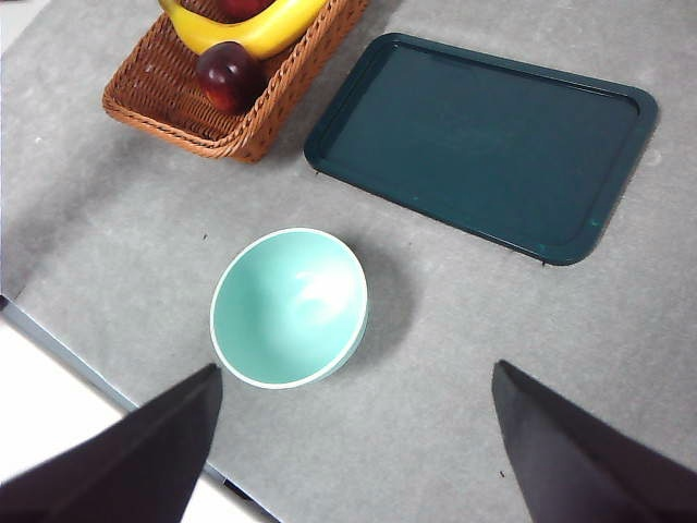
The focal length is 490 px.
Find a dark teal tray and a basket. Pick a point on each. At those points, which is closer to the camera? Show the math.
Dark teal tray: pixel (516, 153), depth ≈ 40.4 cm
Basket: pixel (154, 95), depth ≈ 52.2 cm
Compare the depths: 40.4 < 52.2
Closer: dark teal tray
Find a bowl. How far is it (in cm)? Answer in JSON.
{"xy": [289, 307], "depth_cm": 40.3}
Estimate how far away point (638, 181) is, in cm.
37.1
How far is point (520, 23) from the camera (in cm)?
45.9
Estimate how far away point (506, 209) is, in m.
0.39
